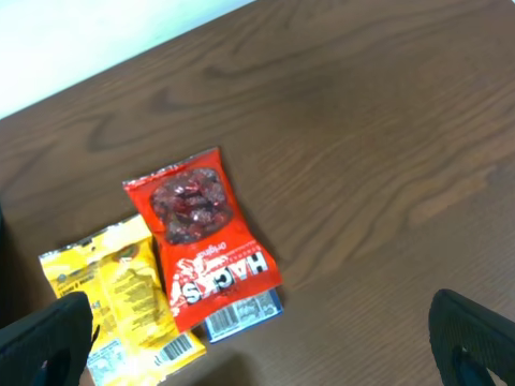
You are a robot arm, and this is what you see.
Based on the photo, the length of the blue packet at column 250, row 311 is estimated at 8 cm.
Relative to the camera, the blue packet at column 250, row 311 sits at a depth of 34 cm.
The red packet at column 219, row 266 sits 35 cm from the camera.
Edge to edge, the blue packet at column 250, row 311 spans 3 cm.
Between the red packet at column 219, row 266 and the yellow packet at column 104, row 266, the distance is 12 cm.
The distance from the camera to the yellow packet at column 104, row 266 is 35 cm.
